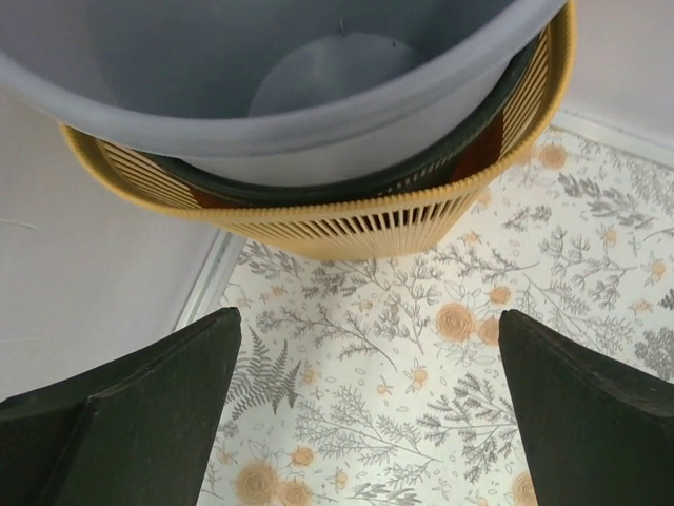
the large container near (290,92) separation from fingertips = 32.4 cm
TCP approach distance the floral cloth near (633,255) = 22.7 cm
the floral cloth near (633,255) L/R of the jaws = Right
